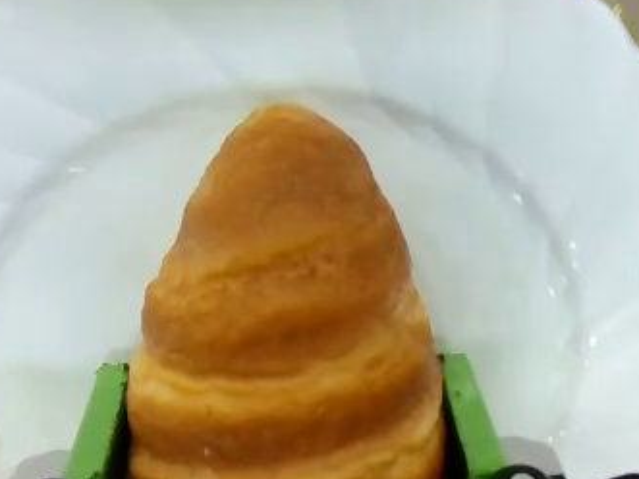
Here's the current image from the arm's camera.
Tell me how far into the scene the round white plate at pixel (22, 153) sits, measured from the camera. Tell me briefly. Around 12.5 centimetres.
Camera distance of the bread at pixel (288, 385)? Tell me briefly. About 11.7 centimetres from the camera.
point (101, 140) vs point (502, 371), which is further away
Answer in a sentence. My answer is point (502, 371).
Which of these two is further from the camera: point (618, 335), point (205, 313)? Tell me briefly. Farther: point (618, 335)
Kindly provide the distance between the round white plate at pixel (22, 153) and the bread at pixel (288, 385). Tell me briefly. Somewhere around 6.7 centimetres.
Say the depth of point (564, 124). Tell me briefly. 13.2 centimetres.
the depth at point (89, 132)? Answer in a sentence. Point (89, 132) sits about 12.5 centimetres away.
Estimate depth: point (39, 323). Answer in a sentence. Point (39, 323) sits about 13.8 centimetres away.
